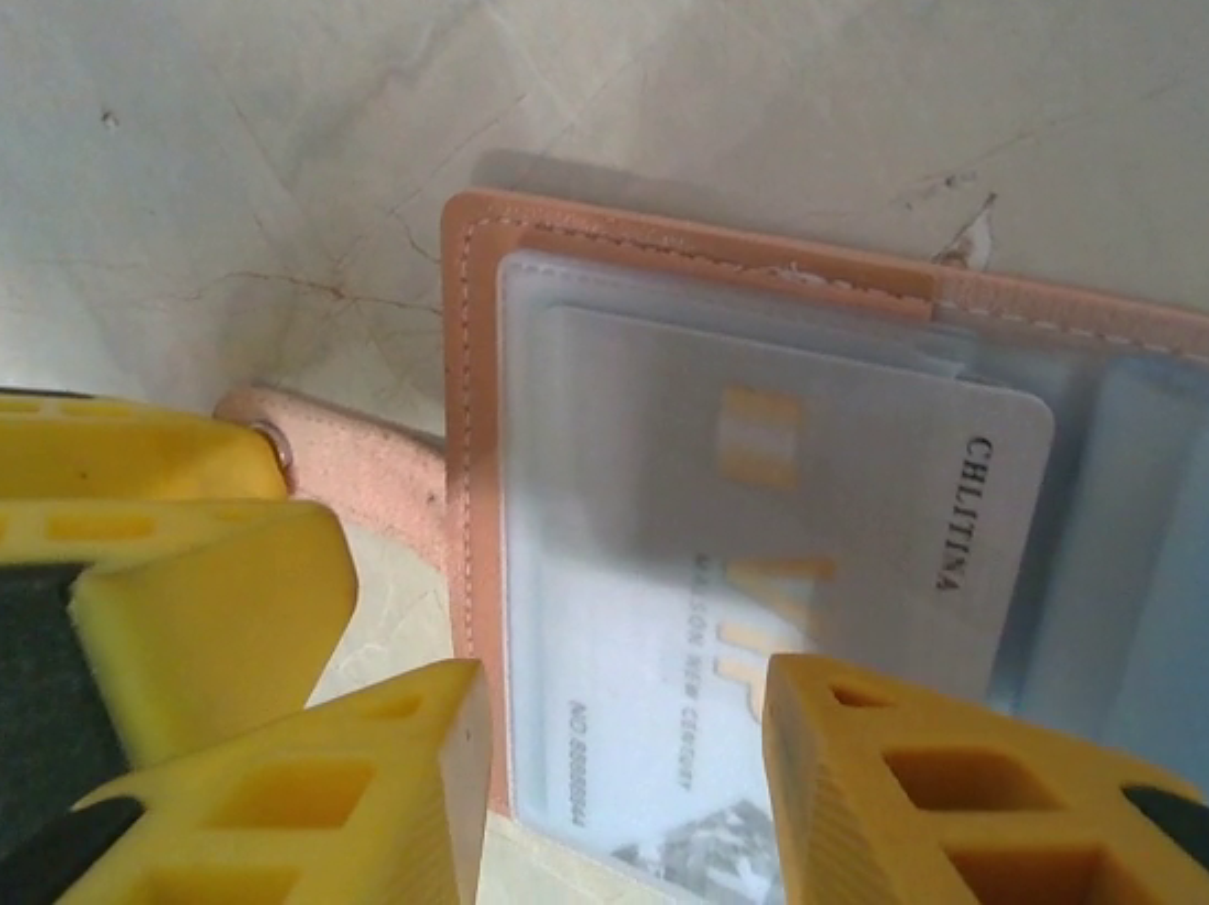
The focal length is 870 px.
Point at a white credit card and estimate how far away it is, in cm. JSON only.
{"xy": [725, 503], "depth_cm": 10.0}
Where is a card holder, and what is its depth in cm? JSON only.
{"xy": [681, 397], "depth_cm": 9.9}
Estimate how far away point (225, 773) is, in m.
0.068
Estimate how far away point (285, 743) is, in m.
0.072
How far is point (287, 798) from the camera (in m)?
0.073
